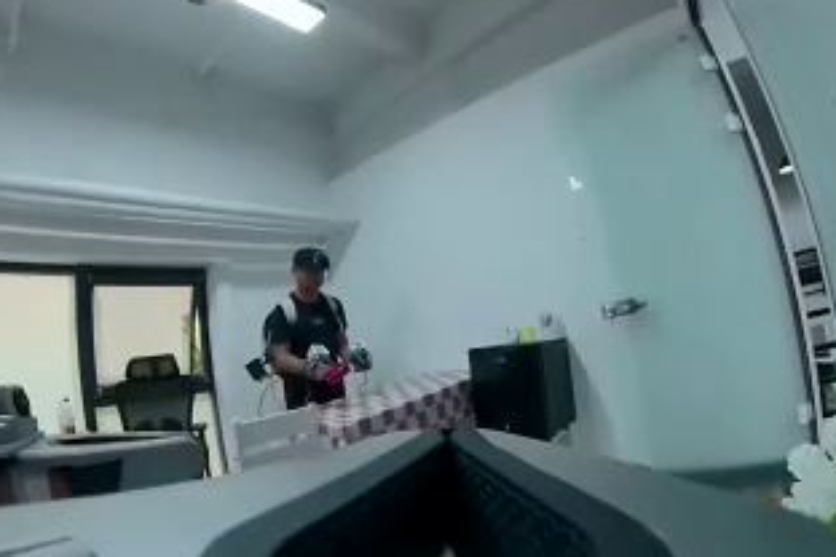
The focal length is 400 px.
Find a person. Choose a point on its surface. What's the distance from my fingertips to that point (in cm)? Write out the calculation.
Where the fingertips would meet: at (429, 420), depth: about 10.7 cm
Person: at (304, 333), depth: about 217.7 cm
Ahead = object depth - fingertip depth = 217.7 - 10.7 = 207.0 cm
Right of the fingertips: about -84.9 cm
Down from the fingertips: about 53.0 cm
Total distance = sqrt(ahead^2 + right^2 + down^2) = sqrt(207.0^2 + (-84.9)^2 + 53.0^2) = 229.9 cm
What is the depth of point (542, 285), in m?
2.31
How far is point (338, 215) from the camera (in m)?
3.23
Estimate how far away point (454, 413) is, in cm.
205.1
